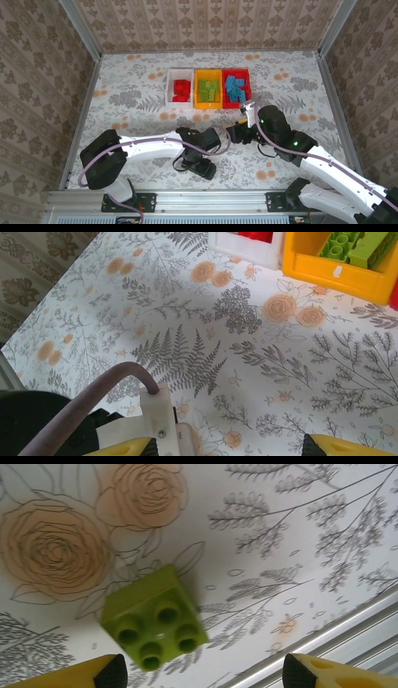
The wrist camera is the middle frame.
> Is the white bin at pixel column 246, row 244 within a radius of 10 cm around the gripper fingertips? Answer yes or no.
No.
